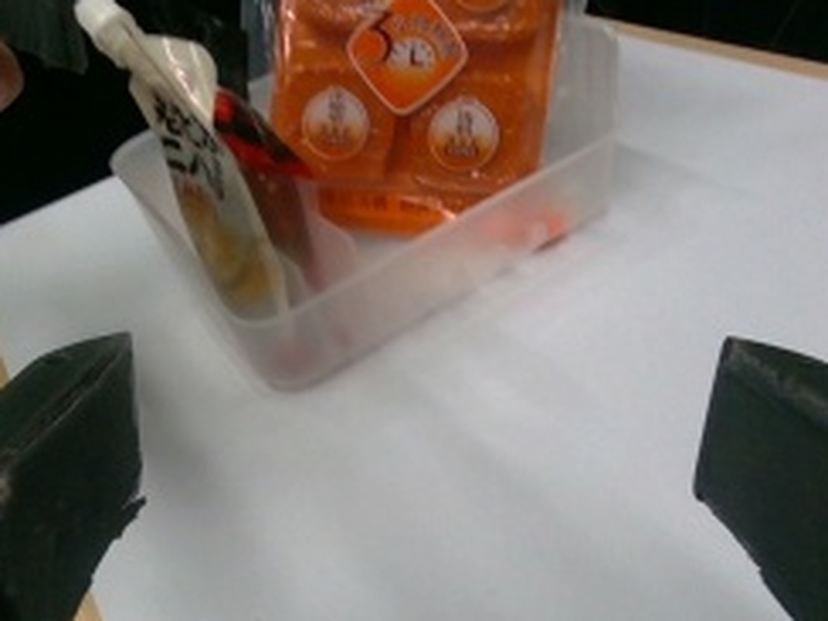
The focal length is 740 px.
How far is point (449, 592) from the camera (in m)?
0.258
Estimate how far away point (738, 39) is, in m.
1.461
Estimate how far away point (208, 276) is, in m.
0.318
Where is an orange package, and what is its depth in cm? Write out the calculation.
Pixel: (419, 18)
Opposite edges: (276, 86), (551, 86)
Apparent size = 551 - 276 = 275 px
True size ≈ 14.6 cm
Distance from the camera = focal length * true size / apparent size = 740 * 14.6 / 275 = 39.3 cm
